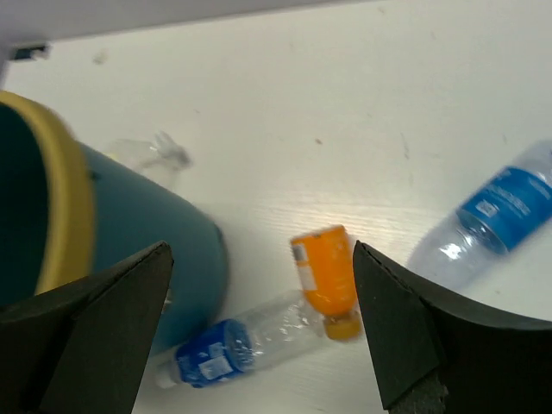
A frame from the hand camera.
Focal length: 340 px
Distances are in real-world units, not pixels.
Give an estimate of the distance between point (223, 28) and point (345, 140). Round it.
That's roughly 29 centimetres.
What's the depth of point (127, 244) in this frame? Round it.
Looks like 25 centimetres.
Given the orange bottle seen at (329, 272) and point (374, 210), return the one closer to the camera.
The orange bottle seen at (329, 272).
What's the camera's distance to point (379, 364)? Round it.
It's roughly 11 centimetres from the lens.
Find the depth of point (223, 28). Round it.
It's 55 centimetres away.
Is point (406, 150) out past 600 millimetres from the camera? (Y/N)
N
